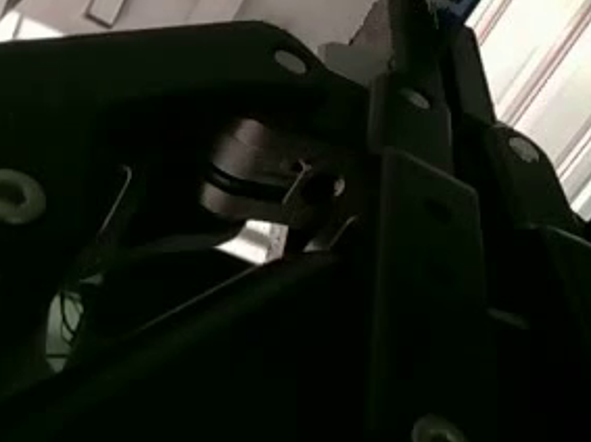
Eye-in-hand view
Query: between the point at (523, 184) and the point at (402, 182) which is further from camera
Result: the point at (523, 184)
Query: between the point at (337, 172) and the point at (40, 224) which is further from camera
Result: the point at (337, 172)
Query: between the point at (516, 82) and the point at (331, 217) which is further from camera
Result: the point at (516, 82)
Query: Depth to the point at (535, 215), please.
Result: approximately 110 millimetres
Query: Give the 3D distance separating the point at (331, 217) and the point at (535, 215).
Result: approximately 29 millimetres
